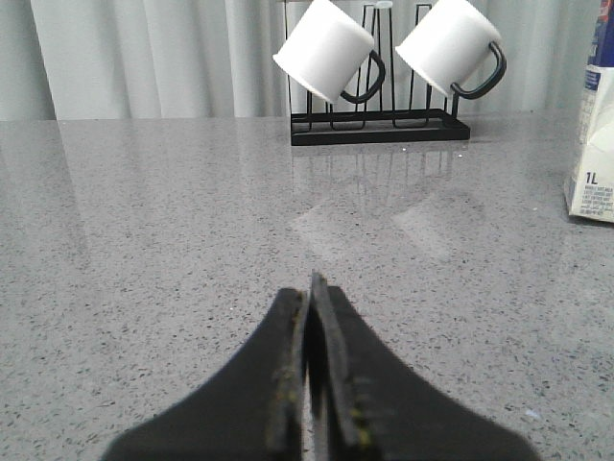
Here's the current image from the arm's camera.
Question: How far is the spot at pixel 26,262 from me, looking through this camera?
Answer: approximately 13.0 in

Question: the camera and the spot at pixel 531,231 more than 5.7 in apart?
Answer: yes

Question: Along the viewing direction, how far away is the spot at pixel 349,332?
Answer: approximately 3.6 in

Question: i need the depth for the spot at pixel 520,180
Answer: approximately 17.8 in

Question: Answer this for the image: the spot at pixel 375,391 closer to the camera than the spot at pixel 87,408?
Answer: yes

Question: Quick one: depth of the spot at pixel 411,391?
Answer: approximately 2.8 in

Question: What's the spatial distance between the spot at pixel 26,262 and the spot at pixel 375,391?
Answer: approximately 13.0 in

